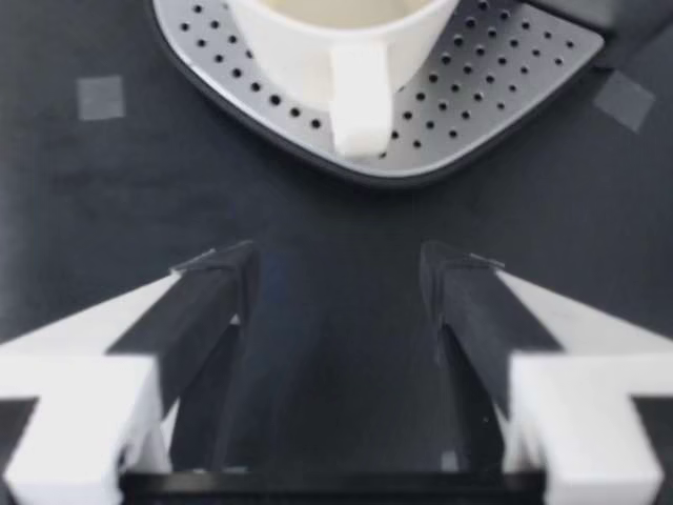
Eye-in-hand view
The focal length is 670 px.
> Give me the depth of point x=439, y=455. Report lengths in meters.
0.276 m
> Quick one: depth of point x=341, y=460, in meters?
0.277 m
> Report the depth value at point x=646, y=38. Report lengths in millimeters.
261 mm
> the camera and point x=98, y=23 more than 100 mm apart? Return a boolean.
true
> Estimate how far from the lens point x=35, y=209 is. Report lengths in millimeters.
286 mm
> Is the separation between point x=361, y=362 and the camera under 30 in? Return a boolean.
true
